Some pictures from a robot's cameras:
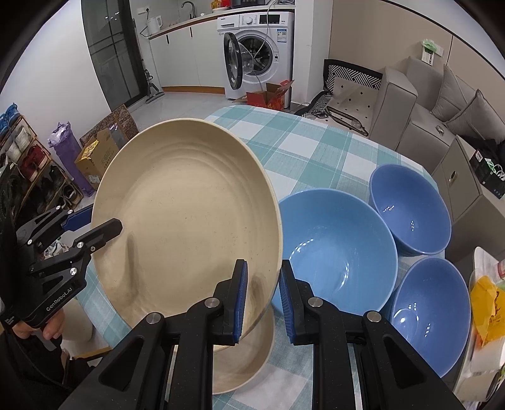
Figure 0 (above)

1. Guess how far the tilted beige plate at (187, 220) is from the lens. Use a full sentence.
The camera is 15.4 cm from the tilted beige plate at (187, 220).
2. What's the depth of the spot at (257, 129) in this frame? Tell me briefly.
Looks like 45.9 cm.
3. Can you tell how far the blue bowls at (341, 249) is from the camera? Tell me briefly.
Maybe 25.5 cm.
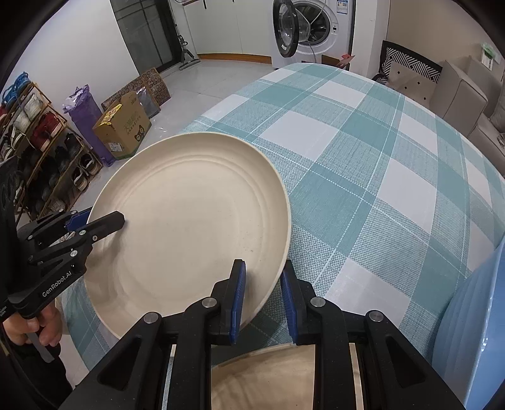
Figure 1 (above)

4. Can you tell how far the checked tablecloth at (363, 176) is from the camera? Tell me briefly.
The depth is 18.0 cm.
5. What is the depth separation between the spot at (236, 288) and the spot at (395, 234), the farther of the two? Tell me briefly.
6.0 cm farther.
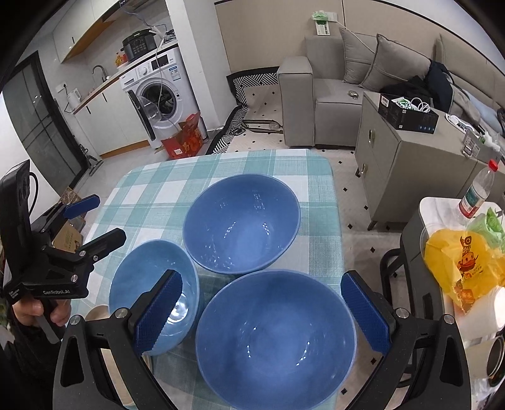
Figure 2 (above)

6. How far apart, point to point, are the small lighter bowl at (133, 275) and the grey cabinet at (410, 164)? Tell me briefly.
Roughly 71.3 cm.
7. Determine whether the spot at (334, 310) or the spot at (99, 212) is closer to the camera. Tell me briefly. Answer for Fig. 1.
The spot at (334, 310) is closest.
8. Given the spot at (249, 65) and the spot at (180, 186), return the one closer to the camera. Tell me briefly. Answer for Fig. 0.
I'd say the spot at (180, 186).
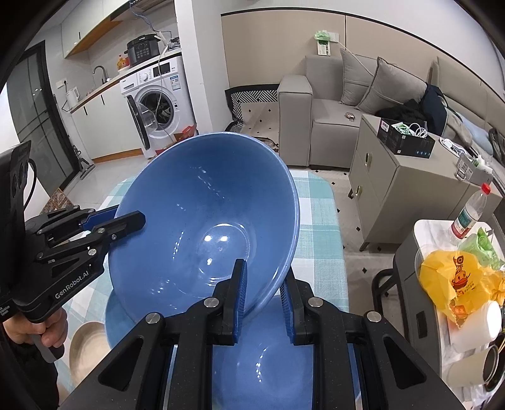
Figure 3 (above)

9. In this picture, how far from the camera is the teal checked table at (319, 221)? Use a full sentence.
The camera is 37.4 cm from the teal checked table at (319, 221).
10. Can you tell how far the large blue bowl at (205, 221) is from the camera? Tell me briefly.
It's 19.5 cm away.
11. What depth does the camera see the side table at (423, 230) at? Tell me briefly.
That's 42.9 cm.
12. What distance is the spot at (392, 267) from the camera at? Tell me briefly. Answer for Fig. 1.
The spot at (392, 267) sits about 13.7 cm away.
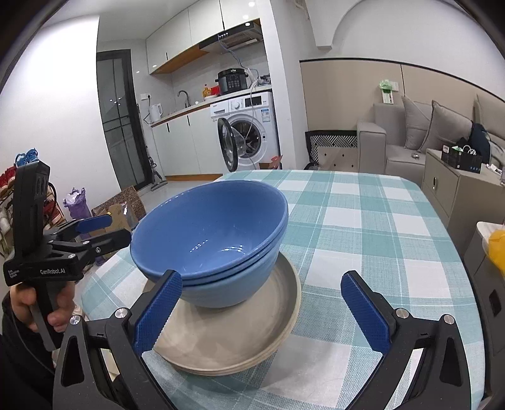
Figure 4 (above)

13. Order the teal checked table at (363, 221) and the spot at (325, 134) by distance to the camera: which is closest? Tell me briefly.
The teal checked table at (363, 221), it seems.
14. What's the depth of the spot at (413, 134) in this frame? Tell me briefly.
That's 110.5 cm.
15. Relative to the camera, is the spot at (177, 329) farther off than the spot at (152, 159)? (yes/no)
no
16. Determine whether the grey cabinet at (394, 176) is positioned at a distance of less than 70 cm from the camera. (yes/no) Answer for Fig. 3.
yes
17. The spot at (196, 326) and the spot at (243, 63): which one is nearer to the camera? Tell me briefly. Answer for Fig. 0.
The spot at (196, 326) is closer to the camera.
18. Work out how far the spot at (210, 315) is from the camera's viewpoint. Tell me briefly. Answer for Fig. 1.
Roughly 7.1 cm.
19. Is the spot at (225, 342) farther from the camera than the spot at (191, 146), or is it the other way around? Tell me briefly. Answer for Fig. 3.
Farther: the spot at (191, 146)
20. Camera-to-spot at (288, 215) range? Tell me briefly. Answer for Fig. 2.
The camera is 27.4 cm from the spot at (288, 215).
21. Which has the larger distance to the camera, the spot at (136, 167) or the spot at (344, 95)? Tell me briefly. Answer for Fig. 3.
the spot at (136, 167)
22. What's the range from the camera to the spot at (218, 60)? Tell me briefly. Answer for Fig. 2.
114.3 cm, roughly.
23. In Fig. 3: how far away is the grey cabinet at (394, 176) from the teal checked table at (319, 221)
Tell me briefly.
31.4 cm
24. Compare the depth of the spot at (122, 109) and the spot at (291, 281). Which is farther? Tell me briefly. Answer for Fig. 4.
I think the spot at (122, 109).
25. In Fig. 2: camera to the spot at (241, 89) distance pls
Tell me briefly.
The spot at (241, 89) sits about 152.0 cm away.
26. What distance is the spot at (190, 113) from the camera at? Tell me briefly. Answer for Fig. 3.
That's 122.6 cm.
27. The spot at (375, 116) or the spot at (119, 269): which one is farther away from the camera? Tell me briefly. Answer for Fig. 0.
I'd go with the spot at (375, 116).
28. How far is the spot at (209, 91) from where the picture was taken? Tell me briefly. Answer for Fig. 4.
Approximately 194.5 cm.
